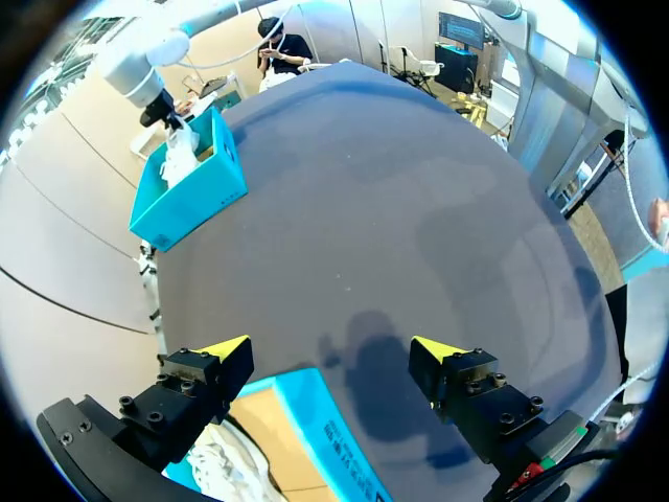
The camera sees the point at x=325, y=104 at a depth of 0.60 m.
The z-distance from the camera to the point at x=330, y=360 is 0.31 m.
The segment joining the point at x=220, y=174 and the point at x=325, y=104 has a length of 0.44 m.
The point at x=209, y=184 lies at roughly 0.41 m from the camera.
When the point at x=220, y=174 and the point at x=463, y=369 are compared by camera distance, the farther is the point at x=220, y=174.
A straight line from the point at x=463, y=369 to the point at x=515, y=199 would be 0.49 m long.
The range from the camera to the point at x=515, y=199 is 0.35 m.
